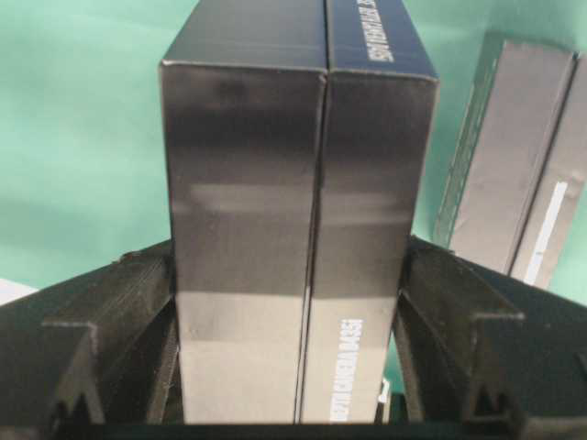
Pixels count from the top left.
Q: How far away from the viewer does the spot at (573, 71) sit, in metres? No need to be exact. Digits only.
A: 0.26
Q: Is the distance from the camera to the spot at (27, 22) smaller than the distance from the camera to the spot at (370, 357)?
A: Nope.
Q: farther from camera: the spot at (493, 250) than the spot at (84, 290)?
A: Yep.
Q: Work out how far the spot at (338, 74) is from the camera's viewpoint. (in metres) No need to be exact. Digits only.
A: 0.10
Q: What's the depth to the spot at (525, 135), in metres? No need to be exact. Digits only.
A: 0.28
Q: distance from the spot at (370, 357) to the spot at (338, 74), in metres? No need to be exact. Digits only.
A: 0.07
